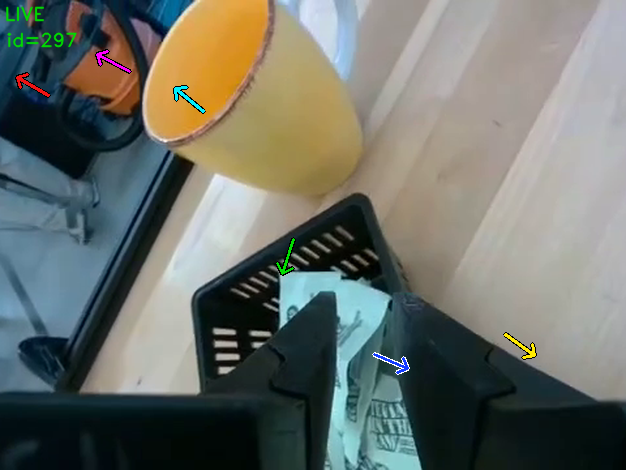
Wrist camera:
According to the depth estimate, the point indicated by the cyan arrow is two hundred nineteen millimetres from the camera.
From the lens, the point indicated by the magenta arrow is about one thousand nine hundred forty millimetres away.
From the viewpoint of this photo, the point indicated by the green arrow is two hundred eleven millimetres away.
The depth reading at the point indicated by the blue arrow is eighty-seven millimetres.
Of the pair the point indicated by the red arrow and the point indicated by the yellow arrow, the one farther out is the point indicated by the red arrow.
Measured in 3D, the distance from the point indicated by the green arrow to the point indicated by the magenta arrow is two thousand one hundred sixty-three millimetres.
